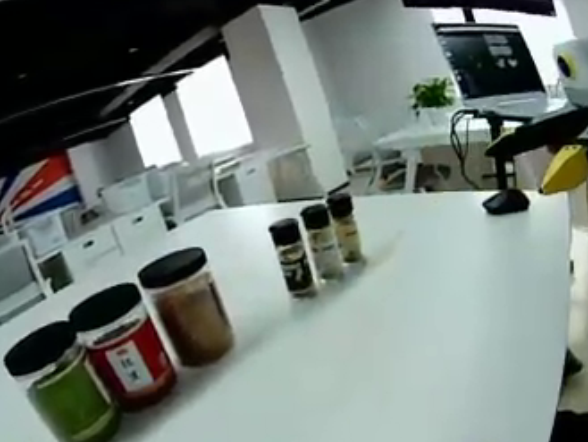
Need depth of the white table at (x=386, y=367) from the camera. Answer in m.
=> roughly 0.330 m
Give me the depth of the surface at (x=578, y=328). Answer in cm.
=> roughly 123.5 cm
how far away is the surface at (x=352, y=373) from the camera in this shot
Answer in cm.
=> roughly 33.6 cm
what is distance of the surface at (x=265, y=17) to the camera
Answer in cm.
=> roughly 409.5 cm
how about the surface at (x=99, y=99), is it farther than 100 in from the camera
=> yes
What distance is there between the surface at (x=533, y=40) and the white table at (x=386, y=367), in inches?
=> roughly 181.3 in
